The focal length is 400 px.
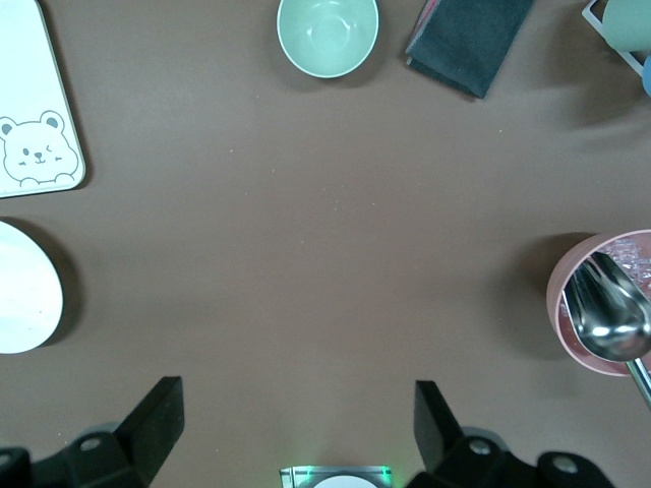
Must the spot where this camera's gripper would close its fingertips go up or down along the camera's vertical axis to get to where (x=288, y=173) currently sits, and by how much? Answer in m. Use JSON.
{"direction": "up", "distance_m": 0.162}

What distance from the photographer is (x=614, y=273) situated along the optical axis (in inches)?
20.24

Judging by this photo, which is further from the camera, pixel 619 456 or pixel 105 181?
pixel 619 456

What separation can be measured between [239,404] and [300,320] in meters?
0.188

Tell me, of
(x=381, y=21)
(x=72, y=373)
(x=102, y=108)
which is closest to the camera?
(x=381, y=21)

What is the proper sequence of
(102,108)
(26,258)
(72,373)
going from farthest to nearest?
(72,373)
(26,258)
(102,108)

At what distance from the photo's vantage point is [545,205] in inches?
21.65

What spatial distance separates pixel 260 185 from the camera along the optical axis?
0.566m

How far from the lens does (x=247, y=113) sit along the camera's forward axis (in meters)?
0.542

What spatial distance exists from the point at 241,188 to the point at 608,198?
0.516m

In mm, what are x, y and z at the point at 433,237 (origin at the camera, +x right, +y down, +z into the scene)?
(153, -12, 570)

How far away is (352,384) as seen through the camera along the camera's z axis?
2.089 ft

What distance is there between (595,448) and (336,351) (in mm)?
458

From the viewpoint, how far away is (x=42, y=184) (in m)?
0.581

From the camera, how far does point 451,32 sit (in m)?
0.486

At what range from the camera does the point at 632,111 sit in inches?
20.19

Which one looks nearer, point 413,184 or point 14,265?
point 413,184

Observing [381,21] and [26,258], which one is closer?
[381,21]

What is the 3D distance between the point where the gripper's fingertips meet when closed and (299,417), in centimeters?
54.5

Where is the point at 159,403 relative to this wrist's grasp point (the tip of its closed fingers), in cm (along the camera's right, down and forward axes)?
(-4.5, -0.8, -3.5)

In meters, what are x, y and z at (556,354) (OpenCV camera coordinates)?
(0.354, 0.168, 0.604)

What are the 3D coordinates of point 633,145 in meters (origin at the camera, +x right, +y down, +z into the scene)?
(0.409, -0.134, 0.523)

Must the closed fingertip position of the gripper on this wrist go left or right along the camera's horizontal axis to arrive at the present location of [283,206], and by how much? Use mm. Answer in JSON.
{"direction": "left", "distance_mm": 54}

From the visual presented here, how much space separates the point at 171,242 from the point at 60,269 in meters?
0.193

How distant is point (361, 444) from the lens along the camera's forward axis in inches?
26.14

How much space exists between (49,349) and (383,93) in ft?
2.216

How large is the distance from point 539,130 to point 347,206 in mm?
278
